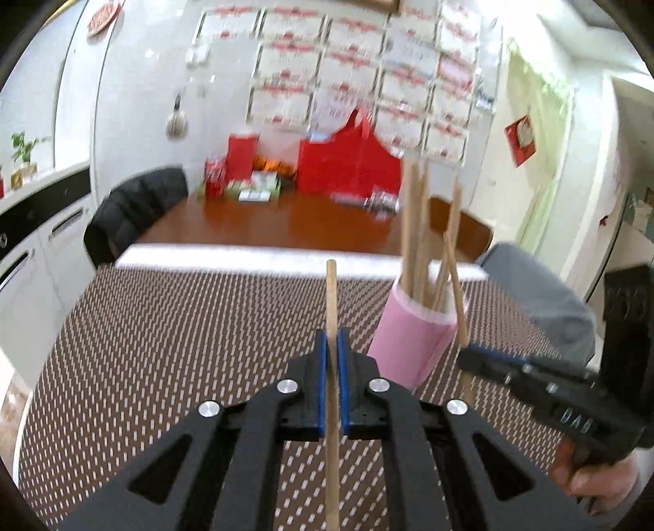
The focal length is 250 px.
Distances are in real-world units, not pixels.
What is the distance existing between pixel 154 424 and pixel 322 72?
118.0 cm

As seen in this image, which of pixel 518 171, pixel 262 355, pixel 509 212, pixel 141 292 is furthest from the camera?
pixel 509 212

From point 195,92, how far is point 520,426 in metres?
1.354

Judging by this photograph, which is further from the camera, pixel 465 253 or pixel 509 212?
pixel 509 212

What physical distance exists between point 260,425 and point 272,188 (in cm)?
84.9

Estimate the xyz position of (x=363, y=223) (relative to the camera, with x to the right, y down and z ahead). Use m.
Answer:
(0.100, -0.144, 0.704)

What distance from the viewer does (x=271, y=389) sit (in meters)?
0.077

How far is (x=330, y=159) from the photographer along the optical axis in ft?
2.770

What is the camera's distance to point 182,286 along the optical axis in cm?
33.5

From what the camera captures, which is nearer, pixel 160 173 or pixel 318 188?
pixel 160 173

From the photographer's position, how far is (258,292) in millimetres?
358

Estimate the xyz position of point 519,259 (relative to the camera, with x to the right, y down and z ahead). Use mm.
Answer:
(542, -41, 565)

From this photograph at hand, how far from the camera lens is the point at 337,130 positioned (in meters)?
0.959

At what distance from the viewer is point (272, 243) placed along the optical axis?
0.501 meters

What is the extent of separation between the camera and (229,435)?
0.064m

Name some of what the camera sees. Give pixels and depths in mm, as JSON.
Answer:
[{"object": "upright chopstick", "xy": [332, 310], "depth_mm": 135}]

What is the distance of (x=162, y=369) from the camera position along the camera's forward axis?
212mm

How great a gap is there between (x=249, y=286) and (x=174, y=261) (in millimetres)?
161
